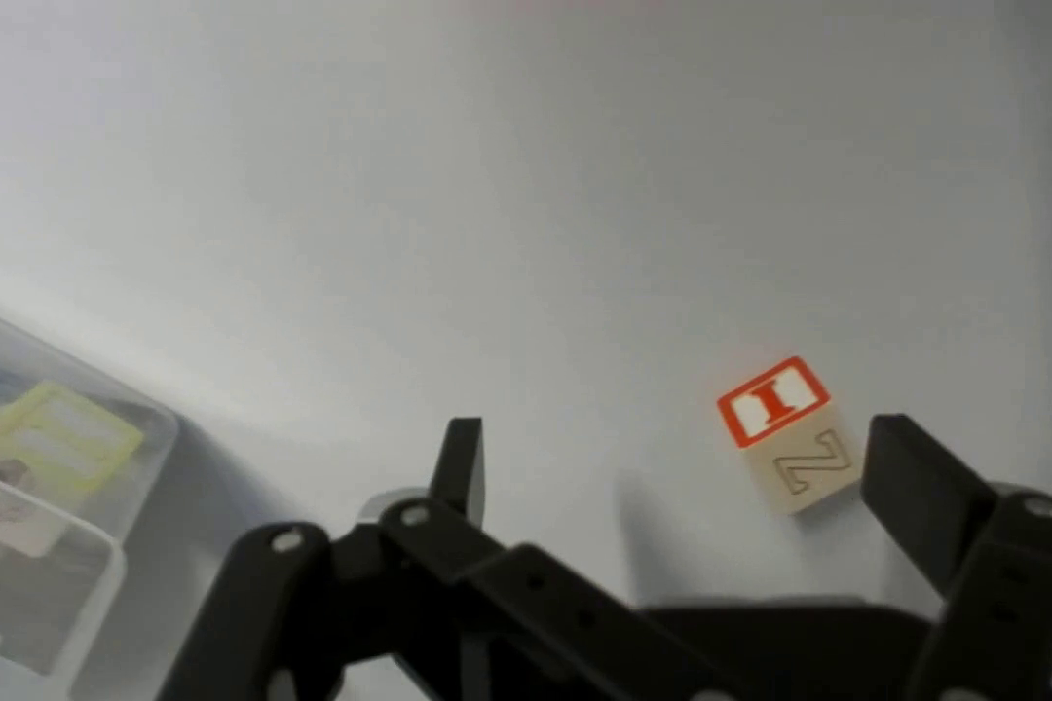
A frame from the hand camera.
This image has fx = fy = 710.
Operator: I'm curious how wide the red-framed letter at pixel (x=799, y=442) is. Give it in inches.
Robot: 1.2
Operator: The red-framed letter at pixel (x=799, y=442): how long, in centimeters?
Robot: 4.3
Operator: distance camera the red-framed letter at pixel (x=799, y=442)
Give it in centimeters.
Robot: 21.2
